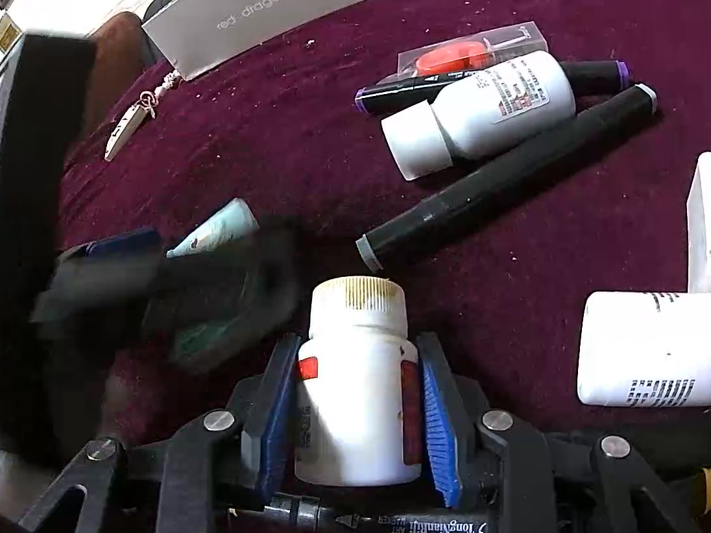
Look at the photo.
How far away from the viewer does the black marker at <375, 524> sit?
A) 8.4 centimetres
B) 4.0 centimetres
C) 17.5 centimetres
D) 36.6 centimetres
A
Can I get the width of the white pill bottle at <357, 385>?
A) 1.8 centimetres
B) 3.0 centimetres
B
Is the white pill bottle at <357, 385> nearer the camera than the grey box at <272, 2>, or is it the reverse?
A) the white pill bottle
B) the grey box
A
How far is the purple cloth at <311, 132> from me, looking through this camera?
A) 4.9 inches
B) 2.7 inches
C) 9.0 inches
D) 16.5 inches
C
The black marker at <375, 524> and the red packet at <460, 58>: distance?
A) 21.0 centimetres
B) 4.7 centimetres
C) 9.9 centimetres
A
